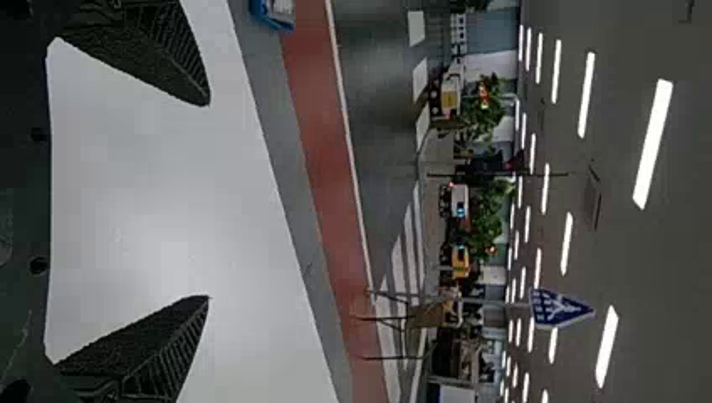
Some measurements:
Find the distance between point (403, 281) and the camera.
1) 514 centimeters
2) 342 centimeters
1
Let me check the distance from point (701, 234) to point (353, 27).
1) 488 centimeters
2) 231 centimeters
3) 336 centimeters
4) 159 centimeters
3
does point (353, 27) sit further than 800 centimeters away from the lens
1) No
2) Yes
1
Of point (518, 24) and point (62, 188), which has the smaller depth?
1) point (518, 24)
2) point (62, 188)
2
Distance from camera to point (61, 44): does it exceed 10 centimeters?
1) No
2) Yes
2
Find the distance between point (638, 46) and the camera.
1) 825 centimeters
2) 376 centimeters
2
